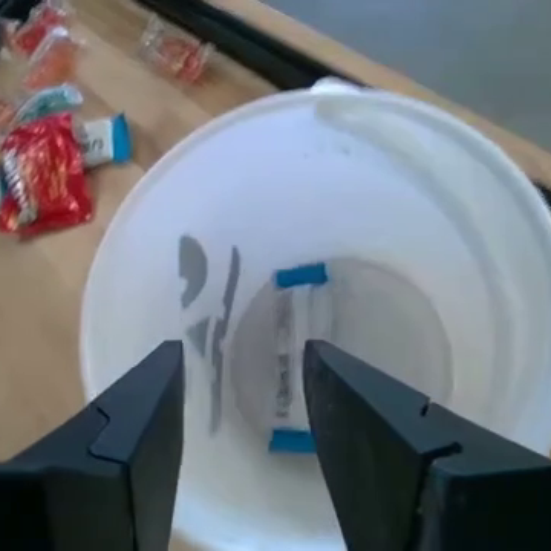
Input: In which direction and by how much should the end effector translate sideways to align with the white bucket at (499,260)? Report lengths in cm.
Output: Looks like 8.5 cm to the right.
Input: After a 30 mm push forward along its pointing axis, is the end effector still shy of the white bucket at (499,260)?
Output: yep
